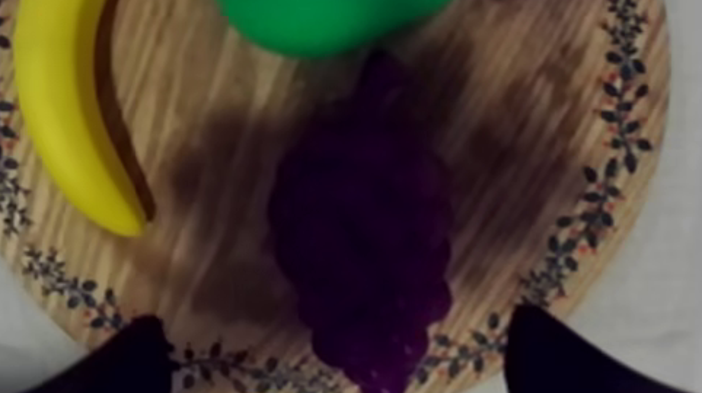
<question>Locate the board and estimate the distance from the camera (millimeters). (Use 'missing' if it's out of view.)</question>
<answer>(541,98), 214mm</answer>
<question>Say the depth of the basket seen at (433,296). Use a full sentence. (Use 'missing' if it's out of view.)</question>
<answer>missing</answer>
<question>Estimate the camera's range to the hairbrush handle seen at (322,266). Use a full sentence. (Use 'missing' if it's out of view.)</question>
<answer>missing</answer>
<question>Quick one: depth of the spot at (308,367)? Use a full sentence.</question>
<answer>Seen from the camera, the spot at (308,367) lies at a depth of 229mm.</answer>
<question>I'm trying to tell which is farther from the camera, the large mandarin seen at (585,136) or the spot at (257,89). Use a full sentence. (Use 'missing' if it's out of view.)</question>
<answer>missing</answer>
